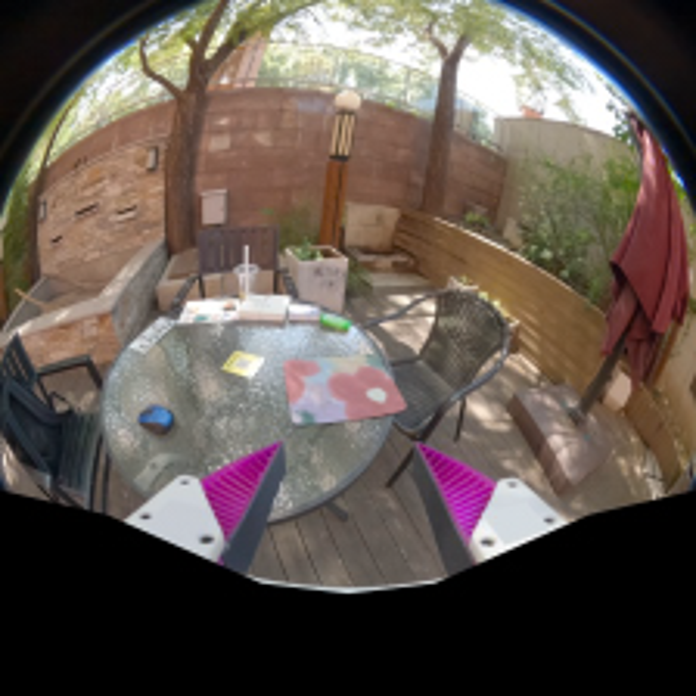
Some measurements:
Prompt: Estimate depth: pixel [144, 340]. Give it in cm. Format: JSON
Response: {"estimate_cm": 64.8}

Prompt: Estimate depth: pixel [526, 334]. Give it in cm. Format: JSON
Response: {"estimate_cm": 223.9}

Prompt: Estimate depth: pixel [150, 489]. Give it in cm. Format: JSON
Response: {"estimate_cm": 33.7}

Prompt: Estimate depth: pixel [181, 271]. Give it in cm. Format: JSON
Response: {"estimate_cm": 215.4}

